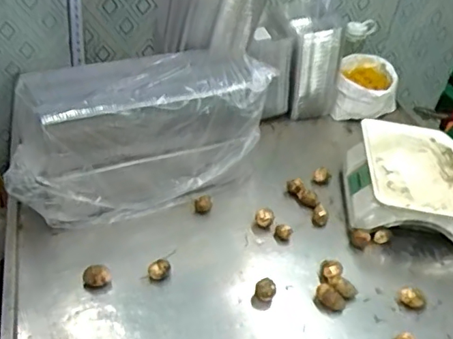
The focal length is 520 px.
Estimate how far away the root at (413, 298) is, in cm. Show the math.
Edge pixels: (397, 299), (425, 299)
Real span ≈ 5.2 cm
Apparent span = 425 - 397 = 28 px
Depth = focal length × real span / apparent span = 520 × 5.2 / 28 = 96.6 cm
